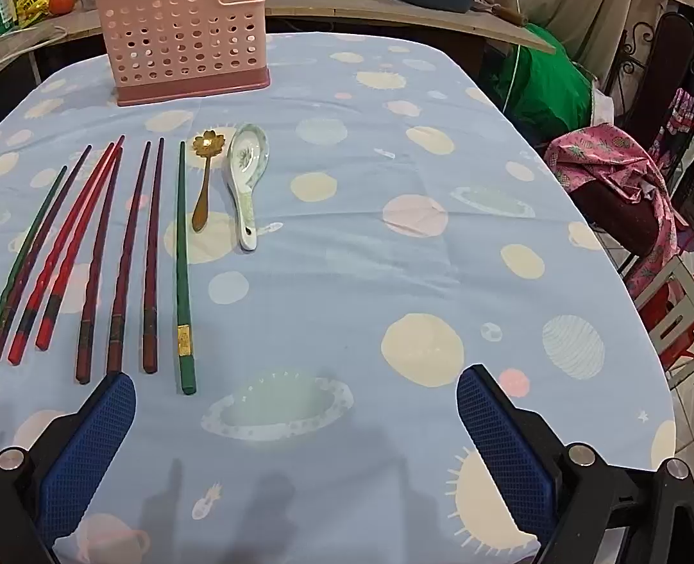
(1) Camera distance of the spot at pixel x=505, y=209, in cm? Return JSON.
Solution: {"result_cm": 30.6}
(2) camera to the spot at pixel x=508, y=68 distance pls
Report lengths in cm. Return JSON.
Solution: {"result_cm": 85.5}
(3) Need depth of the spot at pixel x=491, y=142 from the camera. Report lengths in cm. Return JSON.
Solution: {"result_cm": 37.8}
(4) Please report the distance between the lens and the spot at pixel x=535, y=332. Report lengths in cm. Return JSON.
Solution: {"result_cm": 23.3}
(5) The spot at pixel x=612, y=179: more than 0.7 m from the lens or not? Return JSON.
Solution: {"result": true}
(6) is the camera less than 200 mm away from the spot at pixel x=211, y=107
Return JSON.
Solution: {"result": false}
